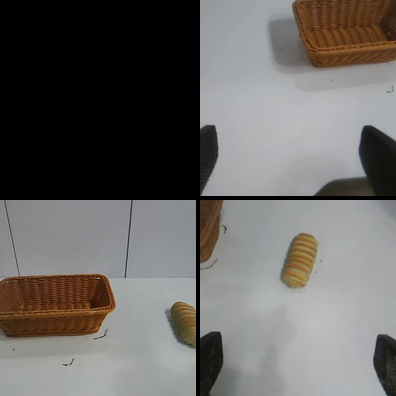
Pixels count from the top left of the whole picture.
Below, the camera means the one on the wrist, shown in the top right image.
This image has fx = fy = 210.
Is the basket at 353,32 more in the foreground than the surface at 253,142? No
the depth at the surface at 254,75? The depth is 42.3 centimeters.
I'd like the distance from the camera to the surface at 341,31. Somewhere near 50.3 centimeters.
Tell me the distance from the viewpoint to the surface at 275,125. It's about 36.2 centimeters away.
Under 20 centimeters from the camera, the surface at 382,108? No
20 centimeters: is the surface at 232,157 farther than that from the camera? Yes
